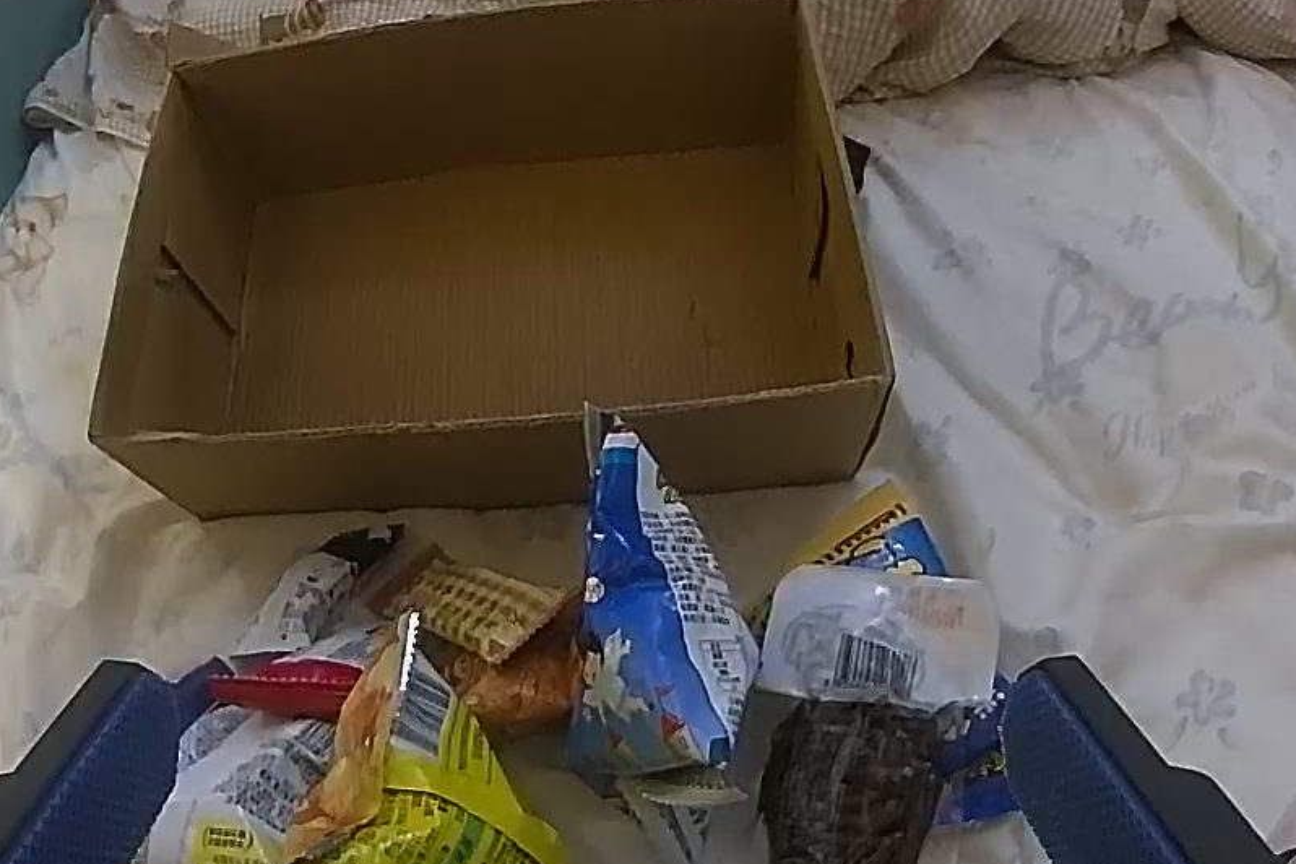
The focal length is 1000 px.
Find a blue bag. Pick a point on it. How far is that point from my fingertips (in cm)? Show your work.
Where the fingertips would meet: pixel (601, 659), depth ≈ 12.9 cm
Blue bag: pixel (652, 604), depth ≈ 25.0 cm
Ahead = object depth − fingertip depth = 25.0 − 12.9 = 12.1 cm
Right of the fingertips ≈ 1.4 cm
Down from the fingertips ≈ 2.0 cm
Distance = √(ahead² + right² + down²) = √(12.1² + 1.4² + 2.0²) = 12.3 cm
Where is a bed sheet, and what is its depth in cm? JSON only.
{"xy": [1283, 408], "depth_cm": 33.9}
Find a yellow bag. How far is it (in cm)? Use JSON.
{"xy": [439, 829], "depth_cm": 20.6}
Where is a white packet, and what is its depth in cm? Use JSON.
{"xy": [237, 829], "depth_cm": 22.4}
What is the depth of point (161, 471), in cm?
35.3
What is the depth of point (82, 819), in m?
0.083
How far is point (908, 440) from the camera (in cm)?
37.7
